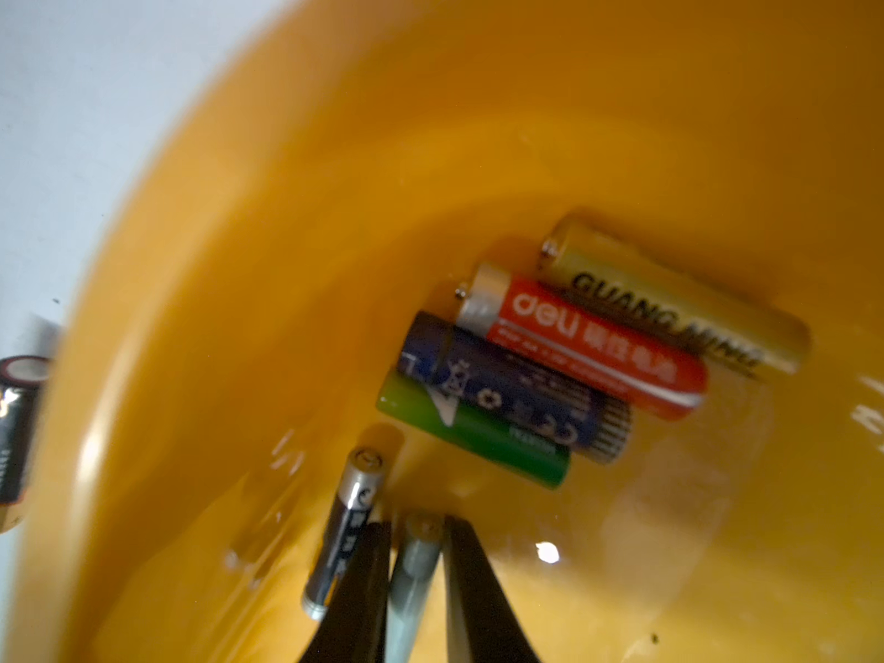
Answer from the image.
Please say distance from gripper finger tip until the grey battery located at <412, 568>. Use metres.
0.006 metres
